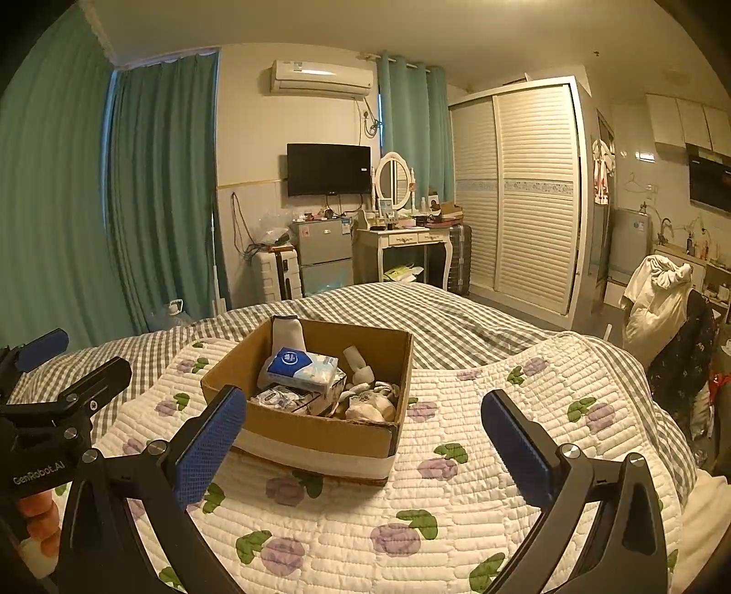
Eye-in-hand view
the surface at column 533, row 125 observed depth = 1.61 meters.
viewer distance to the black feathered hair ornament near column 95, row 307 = Not found.
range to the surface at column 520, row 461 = 0.07 meters.
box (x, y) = column 320, row 432
